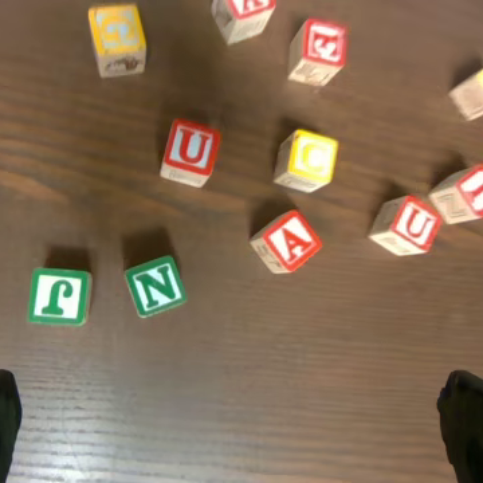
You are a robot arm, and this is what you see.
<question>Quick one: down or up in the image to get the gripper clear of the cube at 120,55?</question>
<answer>Down.</answer>
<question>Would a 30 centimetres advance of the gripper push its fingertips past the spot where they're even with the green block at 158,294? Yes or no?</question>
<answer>Yes.</answer>
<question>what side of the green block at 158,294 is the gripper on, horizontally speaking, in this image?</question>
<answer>Right.</answer>
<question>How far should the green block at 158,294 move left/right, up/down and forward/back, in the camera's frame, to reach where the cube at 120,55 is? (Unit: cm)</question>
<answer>Left by 2.6 centimetres, up by 14.5 centimetres, forward by 1.4 centimetres.</answer>
